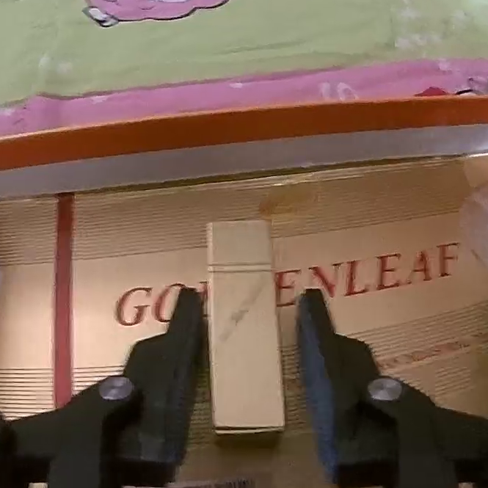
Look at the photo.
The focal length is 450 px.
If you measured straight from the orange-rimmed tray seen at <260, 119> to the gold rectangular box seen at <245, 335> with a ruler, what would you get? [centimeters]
approximately 6 cm
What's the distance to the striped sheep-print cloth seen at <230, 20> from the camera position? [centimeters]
approximately 21 cm
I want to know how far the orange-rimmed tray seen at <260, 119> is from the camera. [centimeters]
approximately 13 cm
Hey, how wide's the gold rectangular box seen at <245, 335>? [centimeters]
approximately 2 cm
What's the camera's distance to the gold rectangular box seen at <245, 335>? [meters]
approximately 0.11 m
